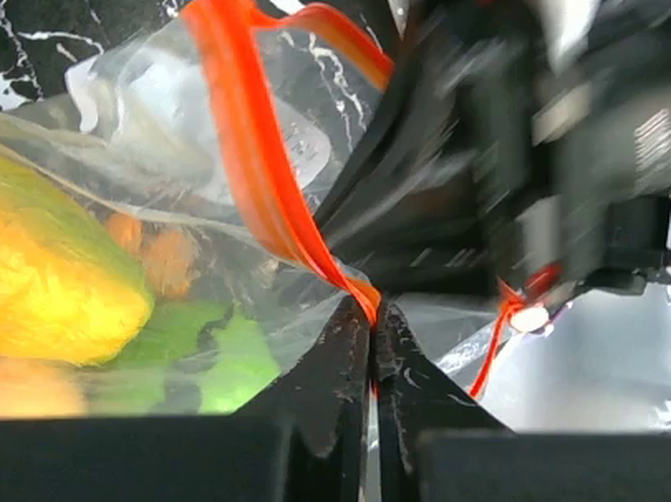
the depth at pixel 598,90 (cm)?
15.4 centimetres

distance from camera to pixel 590,231 (cm)?
18.0 centimetres

Checking: how far is pixel 128,307 from my camera right now (cm)?
24.7 centimetres

